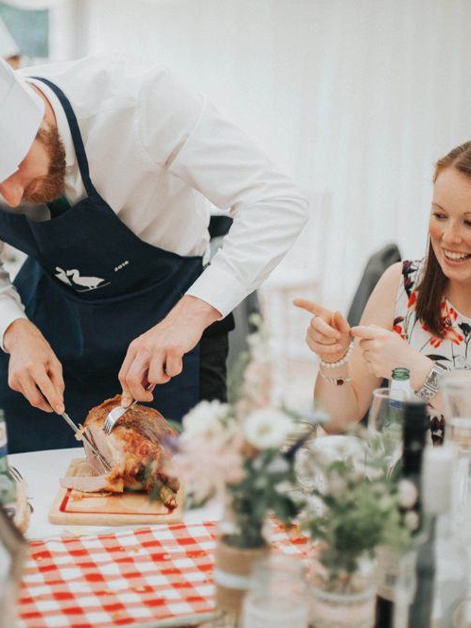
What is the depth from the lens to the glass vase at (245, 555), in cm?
92.9
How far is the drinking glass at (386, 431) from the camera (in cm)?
139.6
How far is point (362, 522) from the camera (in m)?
0.914
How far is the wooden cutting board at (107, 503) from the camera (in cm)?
149.8
